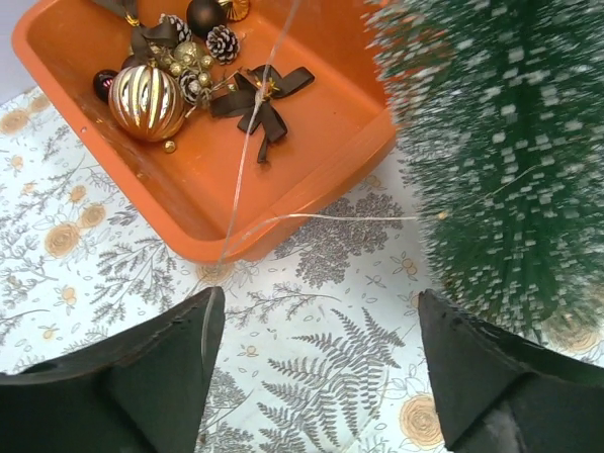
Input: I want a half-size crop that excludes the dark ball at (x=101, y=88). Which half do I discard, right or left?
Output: left
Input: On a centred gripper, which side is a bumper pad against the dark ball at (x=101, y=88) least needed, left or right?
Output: right
